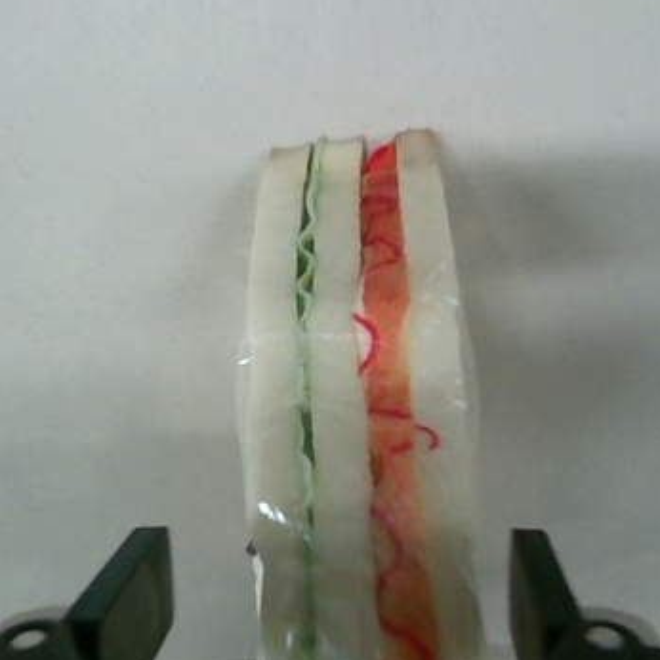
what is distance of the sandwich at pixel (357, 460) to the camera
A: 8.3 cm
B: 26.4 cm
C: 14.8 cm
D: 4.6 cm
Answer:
C
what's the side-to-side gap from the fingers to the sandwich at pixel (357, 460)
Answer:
0.4 cm right
